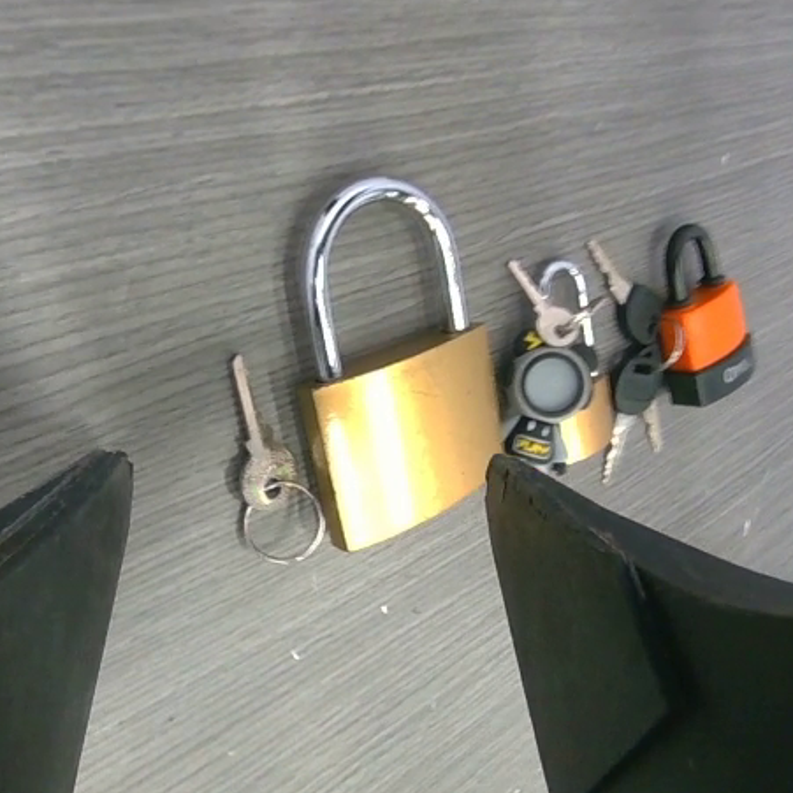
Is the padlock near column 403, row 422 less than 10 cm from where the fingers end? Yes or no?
yes
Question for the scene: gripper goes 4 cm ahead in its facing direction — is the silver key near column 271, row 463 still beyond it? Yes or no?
no
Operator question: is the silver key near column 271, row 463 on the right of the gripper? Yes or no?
no
